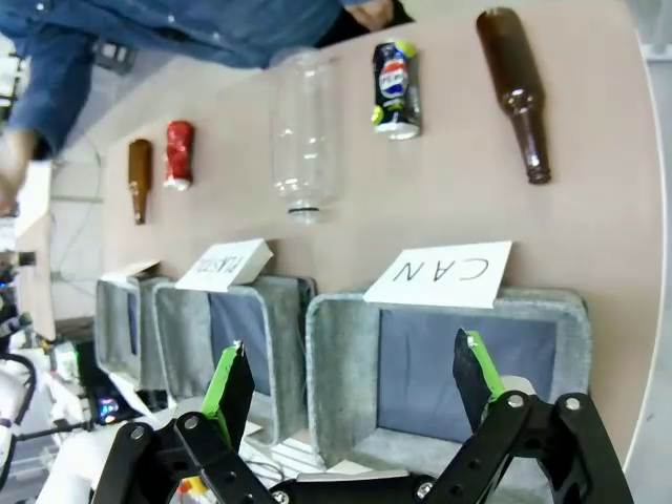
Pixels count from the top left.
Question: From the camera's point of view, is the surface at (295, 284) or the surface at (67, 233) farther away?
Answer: the surface at (67, 233)

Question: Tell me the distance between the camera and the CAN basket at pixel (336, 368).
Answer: 45.1cm

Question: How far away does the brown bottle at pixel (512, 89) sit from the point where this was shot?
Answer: 32.6cm

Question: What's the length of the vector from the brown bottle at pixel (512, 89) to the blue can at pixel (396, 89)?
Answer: 13.2cm

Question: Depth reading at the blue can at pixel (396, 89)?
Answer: 39.8cm

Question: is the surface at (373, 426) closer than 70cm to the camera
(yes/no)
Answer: yes

